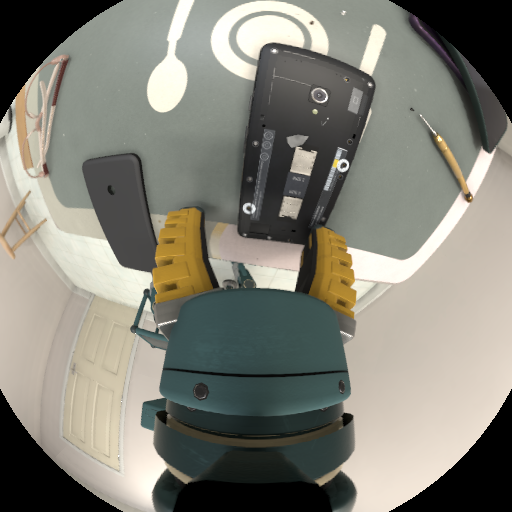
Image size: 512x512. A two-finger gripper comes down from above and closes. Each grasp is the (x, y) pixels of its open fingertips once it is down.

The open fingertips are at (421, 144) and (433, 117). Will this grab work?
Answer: No

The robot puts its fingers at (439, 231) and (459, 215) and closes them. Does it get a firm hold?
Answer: No

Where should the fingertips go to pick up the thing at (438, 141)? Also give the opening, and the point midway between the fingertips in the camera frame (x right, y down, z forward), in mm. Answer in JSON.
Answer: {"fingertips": [[445, 175], [457, 154]], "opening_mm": 31, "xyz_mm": [186, -87, 70]}

